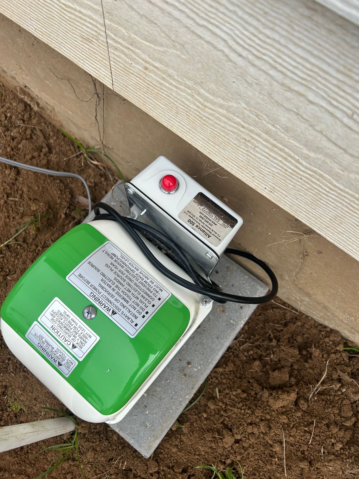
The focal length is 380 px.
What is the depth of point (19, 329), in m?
0.47
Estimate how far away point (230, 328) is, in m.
0.65
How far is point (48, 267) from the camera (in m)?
0.47
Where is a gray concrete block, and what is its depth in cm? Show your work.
Position in the image: (192, 352)
Opposite edges: (148, 456), (222, 256)
Span in the image = √((222 − 148)² + (456 − 256)²) = 213 px
Physical span ≈ 35.4 cm
Distance from the camera = focal length × physical span ÷ span in the image = 380 × 35.4 ÷ 213 = 63.2 cm
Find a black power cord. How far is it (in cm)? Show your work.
Position in the image: (184, 260)
Opposite edges: (95, 214), (267, 300)
Span in the image = √((267 − 95)² + (300 − 214)²) = 192 px
Physical span ≈ 24.8 cm
Distance from the camera = focal length × physical span ÷ span in the image = 380 × 24.8 ÷ 192 = 49.1 cm
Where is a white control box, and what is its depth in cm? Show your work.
Position in the image: (183, 208)
Opposite edges: (137, 175), (229, 241)
Span in the image = √((229 − 137)² + (241 − 175)²) = 113 px
Physical span ≈ 14.3 cm
Distance from the camera = focal length × physical span ÷ span in the image = 380 × 14.3 ÷ 113 = 48.1 cm
